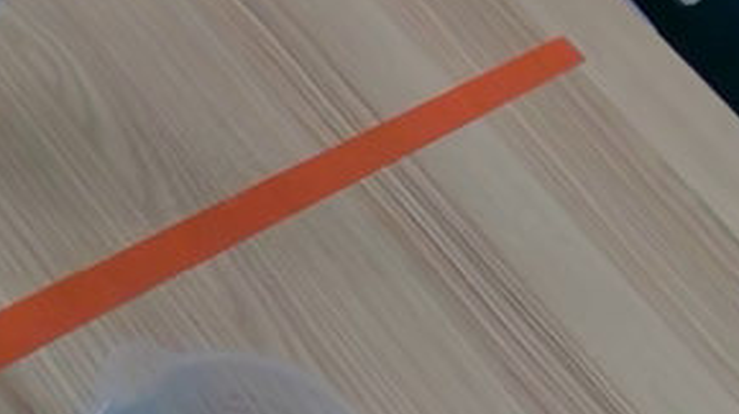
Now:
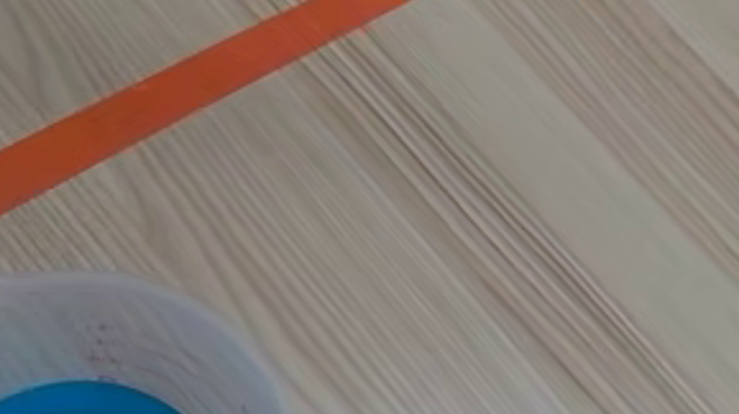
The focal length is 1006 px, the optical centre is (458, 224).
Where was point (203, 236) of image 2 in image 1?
[283, 327]
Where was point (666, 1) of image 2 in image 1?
[659, 137]
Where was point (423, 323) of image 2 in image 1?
[461, 405]
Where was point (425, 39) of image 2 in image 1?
[461, 166]
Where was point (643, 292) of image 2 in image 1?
[641, 384]
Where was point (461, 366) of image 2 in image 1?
out of view
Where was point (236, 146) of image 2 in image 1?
[309, 253]
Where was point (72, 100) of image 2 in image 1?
[177, 211]
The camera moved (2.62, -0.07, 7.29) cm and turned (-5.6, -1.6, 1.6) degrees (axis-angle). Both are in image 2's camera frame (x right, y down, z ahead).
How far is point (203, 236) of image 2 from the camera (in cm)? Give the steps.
Match in image 1: (283, 327)
Lens distortion: small
Without the rotation = (283, 327) rotated by (5.6, 1.6, -1.6) degrees = (314, 232)
Disparity in x = 314 - 203 = 111 px
Pixels from centre = 314 - 458 = -144 px
Depth = (focal length * move right - pixels from centre * move ahead) / disparity = (1006 * 2.62 - (-144) * 7.29) / 111 = (2635.72 - (-1049.76)) / 111 = 3685.48 / 111 = 33.2 cm
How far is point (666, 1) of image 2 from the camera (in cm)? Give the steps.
Match in image 1: (659, 137)
Lens distortion: small
Without the rotation = (659, 137) rotated by (5.6, 1.6, -1.6) degrees = (687, 30)
Disparity in y = 30 - 1 = 29 px
Pixels from centre = 30 - 224 = -194 px
Depth = (focal length * move down - pixels from centre * move ahead) / disparity = (1006 * (-0.07) - (-194) * 7.29) / 29 = (-70.42 - (-1414.26)) / 29 = 1343.84 / 29 = 46.3 cm
